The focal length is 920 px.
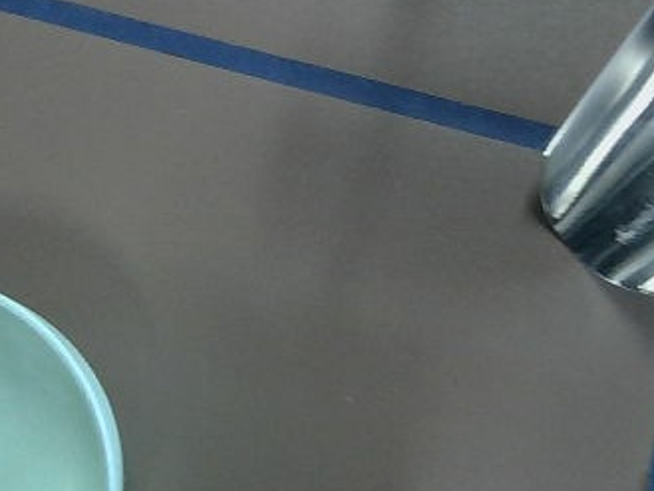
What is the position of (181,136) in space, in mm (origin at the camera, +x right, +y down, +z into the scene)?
(-54, -41, 346)

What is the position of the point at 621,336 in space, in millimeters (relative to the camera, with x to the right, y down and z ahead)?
(104, 32, 325)

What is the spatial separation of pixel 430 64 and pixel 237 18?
0.075 metres

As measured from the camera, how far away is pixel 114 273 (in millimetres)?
347

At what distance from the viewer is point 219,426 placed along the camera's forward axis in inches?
13.42

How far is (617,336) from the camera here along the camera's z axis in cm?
32.5

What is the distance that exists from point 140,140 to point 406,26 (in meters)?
0.109

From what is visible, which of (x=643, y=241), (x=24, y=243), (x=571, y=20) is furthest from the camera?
(x=24, y=243)

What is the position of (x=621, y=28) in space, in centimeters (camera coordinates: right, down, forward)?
(10.7, -7.9, 32.9)

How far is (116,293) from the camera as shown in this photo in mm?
347

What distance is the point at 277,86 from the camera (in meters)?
0.342

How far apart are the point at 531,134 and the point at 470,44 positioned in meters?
0.040

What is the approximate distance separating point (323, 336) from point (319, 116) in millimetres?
81

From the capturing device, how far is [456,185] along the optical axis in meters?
0.333

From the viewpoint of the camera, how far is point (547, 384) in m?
0.328

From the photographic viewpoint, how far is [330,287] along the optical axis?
0.337 m

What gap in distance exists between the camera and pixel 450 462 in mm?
331

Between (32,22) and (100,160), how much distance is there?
2.38 inches

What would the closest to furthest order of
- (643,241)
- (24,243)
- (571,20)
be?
(643,241), (571,20), (24,243)

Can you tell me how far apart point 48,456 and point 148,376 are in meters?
0.046

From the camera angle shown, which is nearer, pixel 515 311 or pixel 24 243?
pixel 515 311

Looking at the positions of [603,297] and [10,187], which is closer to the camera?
[603,297]

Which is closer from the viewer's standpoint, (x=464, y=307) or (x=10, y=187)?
(x=464, y=307)
